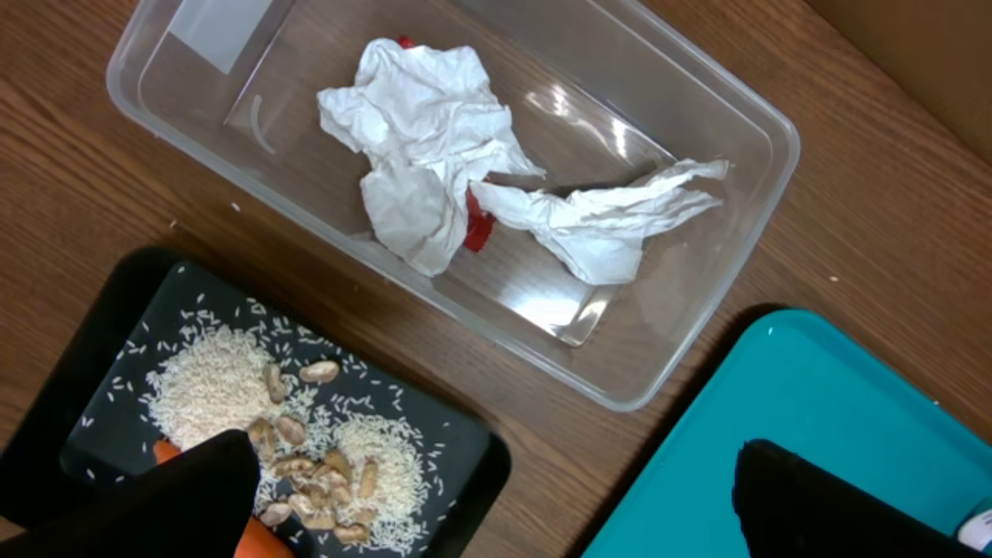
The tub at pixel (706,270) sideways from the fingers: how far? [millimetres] Right by 120 mm.
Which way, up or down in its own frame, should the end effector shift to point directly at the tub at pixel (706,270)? Down.
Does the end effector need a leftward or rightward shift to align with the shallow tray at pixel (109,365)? Left.
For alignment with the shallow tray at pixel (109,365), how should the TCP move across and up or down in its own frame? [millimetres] Left by 256 mm; down by 121 mm.
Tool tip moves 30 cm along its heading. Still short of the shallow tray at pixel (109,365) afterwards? No.
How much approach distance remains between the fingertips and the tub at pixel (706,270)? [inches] 7.7 in.
